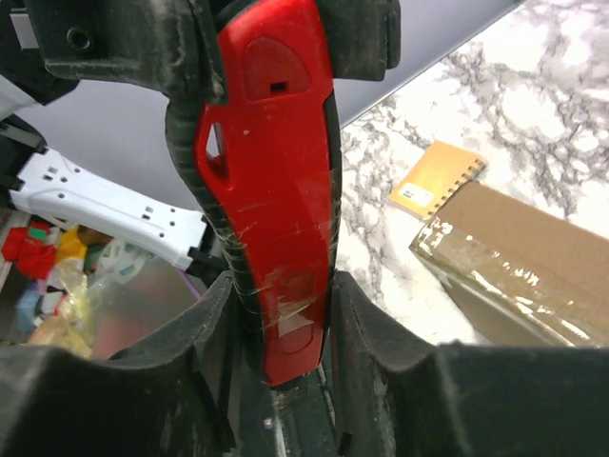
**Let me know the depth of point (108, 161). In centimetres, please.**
The depth is 66.6 centimetres.

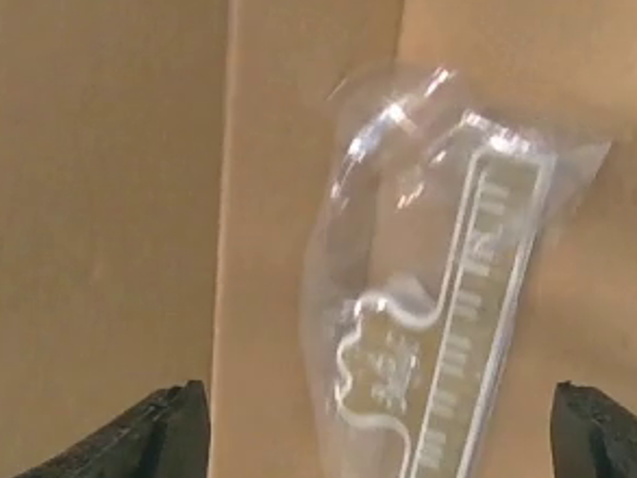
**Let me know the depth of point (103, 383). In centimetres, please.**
The depth is 20.2 centimetres.

